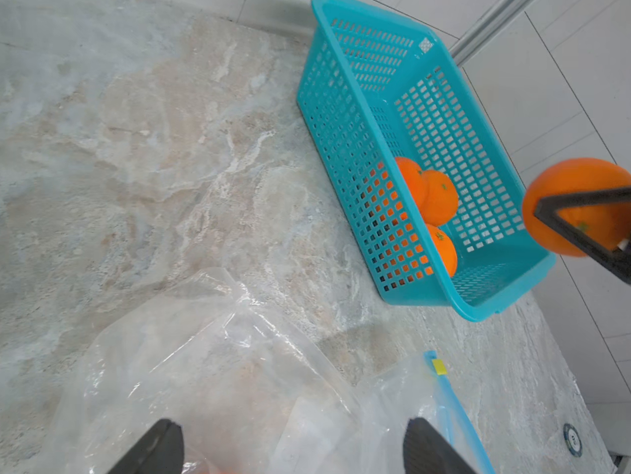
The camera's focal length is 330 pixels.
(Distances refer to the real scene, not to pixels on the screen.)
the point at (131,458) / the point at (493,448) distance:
45.4 cm
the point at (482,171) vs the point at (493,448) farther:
the point at (482,171)
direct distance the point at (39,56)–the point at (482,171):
51.7 cm
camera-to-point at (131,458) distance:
7.4 cm
